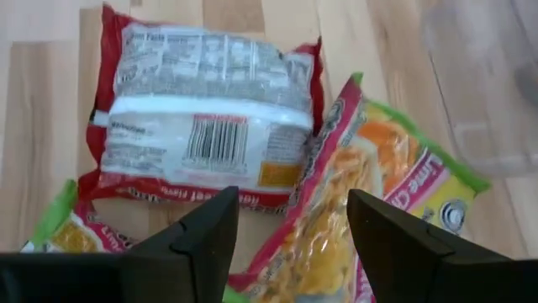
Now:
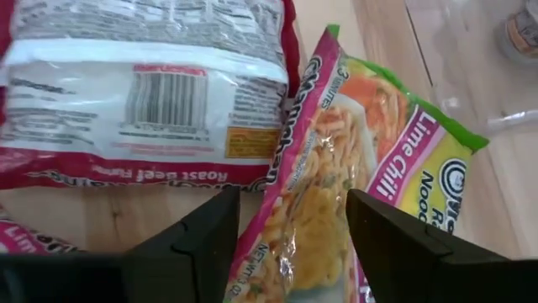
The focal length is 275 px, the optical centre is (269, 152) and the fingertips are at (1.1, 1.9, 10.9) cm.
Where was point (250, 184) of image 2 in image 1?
[277, 208]
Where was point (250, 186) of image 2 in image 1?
[277, 209]
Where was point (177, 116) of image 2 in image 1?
[224, 153]
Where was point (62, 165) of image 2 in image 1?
[140, 185]
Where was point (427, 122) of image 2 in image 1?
[434, 163]
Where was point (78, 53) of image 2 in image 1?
[157, 106]
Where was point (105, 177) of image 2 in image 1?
[168, 195]
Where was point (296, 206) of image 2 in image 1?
[310, 227]
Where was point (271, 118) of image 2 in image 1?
[297, 155]
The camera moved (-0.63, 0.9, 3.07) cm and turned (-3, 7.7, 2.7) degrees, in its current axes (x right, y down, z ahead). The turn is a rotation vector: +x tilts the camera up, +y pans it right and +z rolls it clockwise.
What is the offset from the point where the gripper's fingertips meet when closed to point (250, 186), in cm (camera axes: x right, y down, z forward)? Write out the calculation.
Same point in image 1: (277, 209)
Lens distortion: small
With the camera's turn undone = (277, 209) rotated by (3, -7.7, -2.7) degrees = (242, 195)
Parallax in y = 195 - 186 = 9 px, too small to triangulate
Depth by eye ~ 13.4 cm
Right of the camera = (x - centre x) * depth / focal length = (250 - 269) * 13.4 / 275 = -0.9 cm
Down from the camera = (y - centre y) * depth / focal length = (186 - 152) * 13.4 / 275 = 1.7 cm
From the fingertips = (right, down, depth) - fingertips = (-0.9, 1.7, 13.4) - (1.1, 1.9, 10.9) = (-2.0, -0.2, 2.5) cm
Between the fingers? no
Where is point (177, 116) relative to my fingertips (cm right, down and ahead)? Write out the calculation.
Same point in image 1: (224, 153)
Lens distortion: small
With the camera's turn undone = (224, 153) rotated by (3, -7.7, -2.7) degrees = (185, 141)
Parallax in y = 141 - 116 = 25 px
Pixels from centre = 141 - 152 = -11 px
Depth = (focal length * move down - pixels from centre * move ahead) / parallax = (275 * 0.9 - (-11) * 3.07) / 25 = (247.5 - (-33.77)) / 25 = 281.27 / 25 = 11.3 cm
Right of the camera = (x - centre x) * depth / focal length = (177 - 269) * 11.3 / 275 = -3.8 cm
Down from the camera = (y - centre y) * depth / focal length = (116 - 152) * 11.3 / 275 = -1.5 cm
From the fingertips = (right, down, depth) - fingertips = (-3.8, -1.5, 11.3) - (1.1, 1.9, 10.9) = (-4.9, -3.4, 0.4) cm
Between the fingers? no
